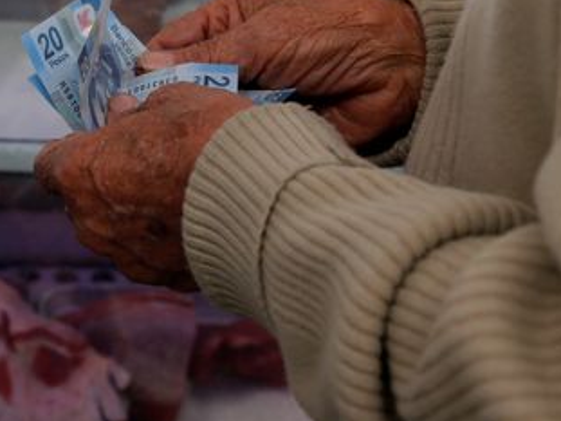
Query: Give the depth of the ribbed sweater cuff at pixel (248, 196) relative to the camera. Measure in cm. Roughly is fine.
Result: About 90cm.
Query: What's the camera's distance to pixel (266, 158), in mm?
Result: About 899mm.
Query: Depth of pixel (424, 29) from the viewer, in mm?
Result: About 1085mm.
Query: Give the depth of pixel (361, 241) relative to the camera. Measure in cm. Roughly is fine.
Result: About 83cm.
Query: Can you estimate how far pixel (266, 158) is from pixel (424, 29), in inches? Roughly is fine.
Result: About 9in.
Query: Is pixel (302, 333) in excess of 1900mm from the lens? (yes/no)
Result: No.
